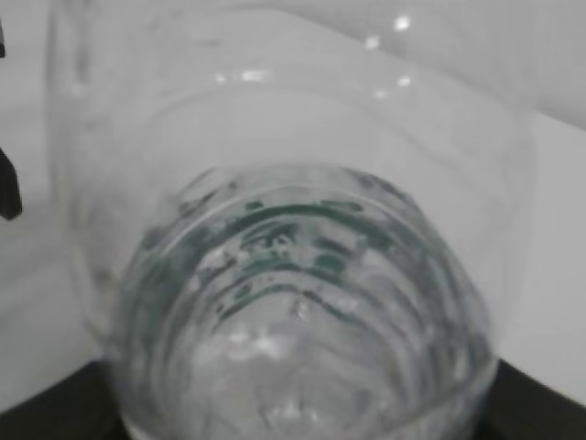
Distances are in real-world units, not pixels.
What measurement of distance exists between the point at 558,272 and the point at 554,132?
191 millimetres

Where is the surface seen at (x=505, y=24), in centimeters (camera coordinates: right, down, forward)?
(19.6, -16.7, 42.2)

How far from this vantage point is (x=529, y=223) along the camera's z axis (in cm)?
30.4

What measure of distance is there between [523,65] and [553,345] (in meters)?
0.294

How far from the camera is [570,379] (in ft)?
0.695

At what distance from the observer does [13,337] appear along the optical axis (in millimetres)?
208

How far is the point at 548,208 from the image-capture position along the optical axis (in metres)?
0.316

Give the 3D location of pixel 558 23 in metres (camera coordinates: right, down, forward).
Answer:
(0.230, -0.157, 0.395)

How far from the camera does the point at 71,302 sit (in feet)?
0.743

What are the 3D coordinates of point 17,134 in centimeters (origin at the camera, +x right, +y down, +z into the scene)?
(-21.4, -5.3, 35.0)

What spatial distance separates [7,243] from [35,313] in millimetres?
60

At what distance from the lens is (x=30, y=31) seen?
1.708 feet

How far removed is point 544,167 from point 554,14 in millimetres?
143

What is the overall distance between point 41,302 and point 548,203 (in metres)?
0.323

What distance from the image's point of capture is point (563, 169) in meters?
0.358

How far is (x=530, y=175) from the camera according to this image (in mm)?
349

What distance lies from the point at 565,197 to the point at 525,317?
133mm

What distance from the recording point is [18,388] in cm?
18.8
